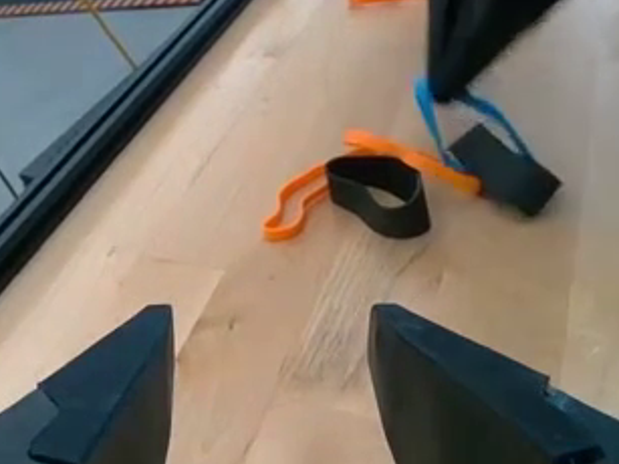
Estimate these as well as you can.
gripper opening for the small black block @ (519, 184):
2.3cm
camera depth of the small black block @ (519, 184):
26.9cm
